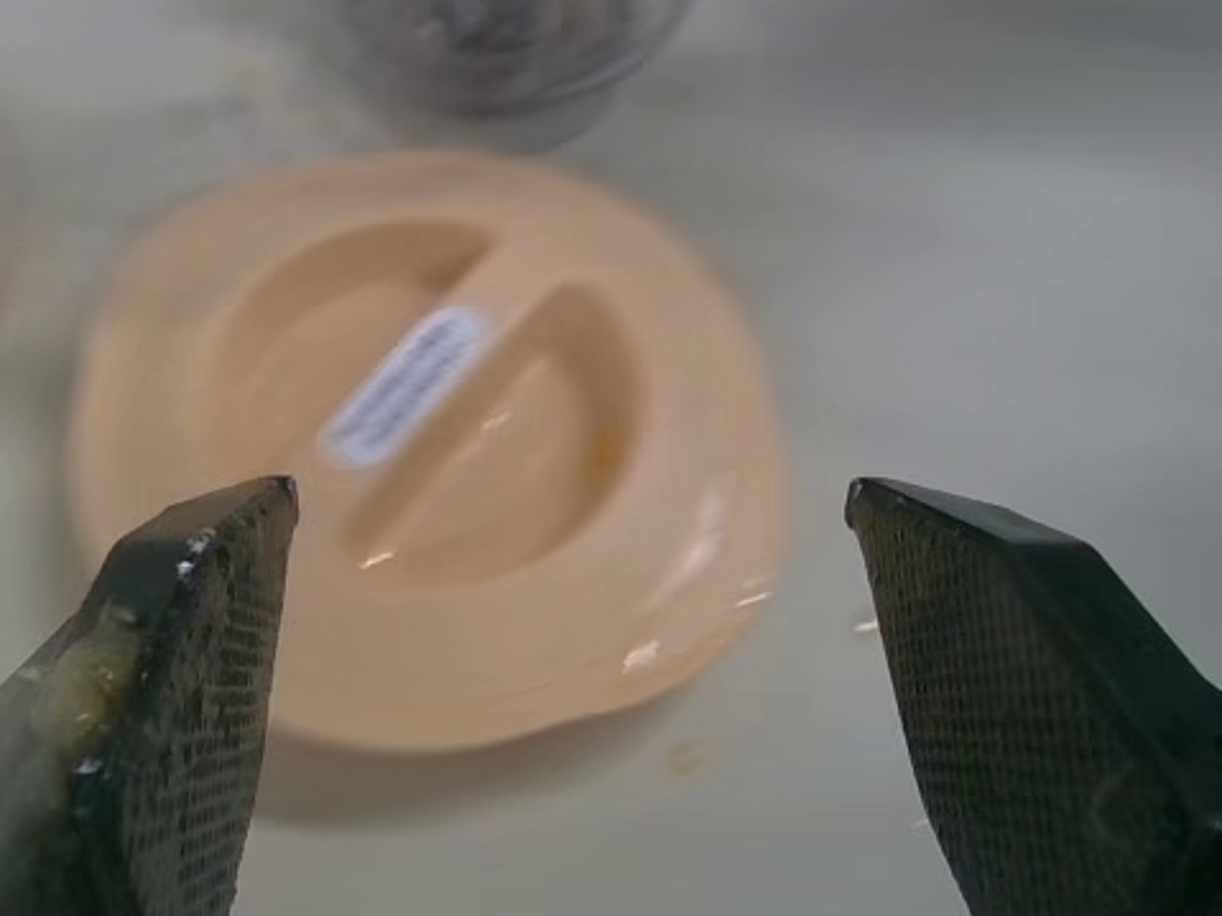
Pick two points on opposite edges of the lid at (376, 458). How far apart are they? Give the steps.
Physical size ≈ 12.8 cm
Opposite edges: (72, 505), (766, 400)
Size in the image = √((766 - 72)² + (505 - 400)²) = 702 px
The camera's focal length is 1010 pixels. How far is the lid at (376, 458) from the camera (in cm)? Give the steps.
Distance from the camera = focal length · physical size / size in the image = 1010 · 12.8 / 702 = 18.4 cm
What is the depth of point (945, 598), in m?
0.08
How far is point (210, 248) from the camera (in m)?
0.20
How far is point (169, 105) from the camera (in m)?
0.25
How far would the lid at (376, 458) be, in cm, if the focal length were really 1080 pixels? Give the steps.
Distance from the camera = focal length · physical size / size in the image = 1080 · 12.8 / 702 = 19.7 cm
